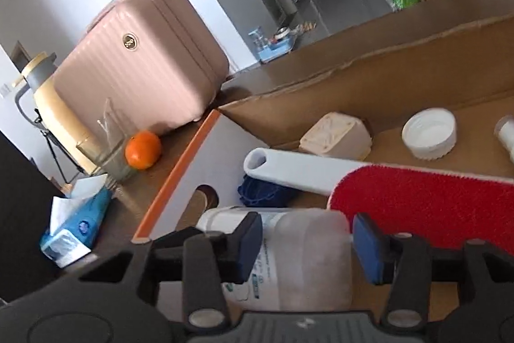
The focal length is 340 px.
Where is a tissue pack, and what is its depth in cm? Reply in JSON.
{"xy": [76, 221], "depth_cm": 38.9}
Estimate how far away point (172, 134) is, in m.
0.545
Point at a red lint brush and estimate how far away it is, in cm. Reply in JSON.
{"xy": [437, 212], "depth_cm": 15.9}
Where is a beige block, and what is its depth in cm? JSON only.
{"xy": [336, 136], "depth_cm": 25.0}
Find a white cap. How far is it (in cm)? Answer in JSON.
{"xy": [429, 132], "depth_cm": 22.6}
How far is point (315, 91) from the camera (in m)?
0.277
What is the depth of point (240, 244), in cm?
10.1
